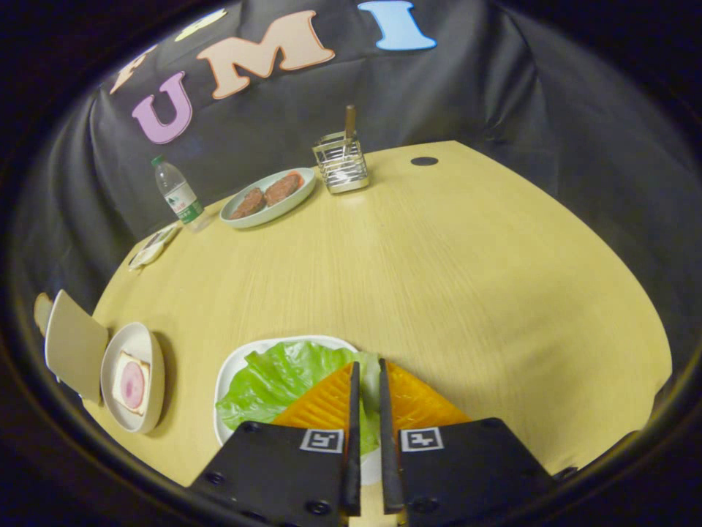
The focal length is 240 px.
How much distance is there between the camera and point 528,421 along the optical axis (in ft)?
0.313

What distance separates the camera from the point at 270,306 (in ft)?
0.823

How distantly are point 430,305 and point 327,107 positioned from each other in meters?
0.688

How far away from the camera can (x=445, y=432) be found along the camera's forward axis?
0.059 m

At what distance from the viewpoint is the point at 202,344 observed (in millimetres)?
232

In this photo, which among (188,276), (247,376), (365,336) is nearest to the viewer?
(247,376)

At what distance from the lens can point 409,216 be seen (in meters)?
0.309

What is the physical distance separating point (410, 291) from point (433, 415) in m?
0.147

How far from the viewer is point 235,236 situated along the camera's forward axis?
16.02 inches

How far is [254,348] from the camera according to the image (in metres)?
0.193

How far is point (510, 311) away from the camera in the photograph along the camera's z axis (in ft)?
0.555

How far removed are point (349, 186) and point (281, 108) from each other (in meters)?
0.464

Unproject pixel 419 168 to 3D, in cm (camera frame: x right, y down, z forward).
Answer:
(12.9, -21.4, 42.2)

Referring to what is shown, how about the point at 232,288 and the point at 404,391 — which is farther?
the point at 232,288

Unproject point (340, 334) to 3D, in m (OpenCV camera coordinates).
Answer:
(-0.010, 0.071, 0.202)

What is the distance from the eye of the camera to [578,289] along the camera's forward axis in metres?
0.154

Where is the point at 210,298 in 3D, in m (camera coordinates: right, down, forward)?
(-0.196, 0.054, 0.290)

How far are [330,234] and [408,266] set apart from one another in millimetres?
129

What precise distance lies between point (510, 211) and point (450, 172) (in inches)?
6.49

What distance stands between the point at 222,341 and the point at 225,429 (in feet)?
0.389

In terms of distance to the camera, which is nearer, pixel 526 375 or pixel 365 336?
pixel 526 375

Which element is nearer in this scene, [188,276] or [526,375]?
[526,375]

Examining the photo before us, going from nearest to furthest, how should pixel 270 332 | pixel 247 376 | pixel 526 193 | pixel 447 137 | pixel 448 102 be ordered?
pixel 247 376
pixel 270 332
pixel 526 193
pixel 448 102
pixel 447 137
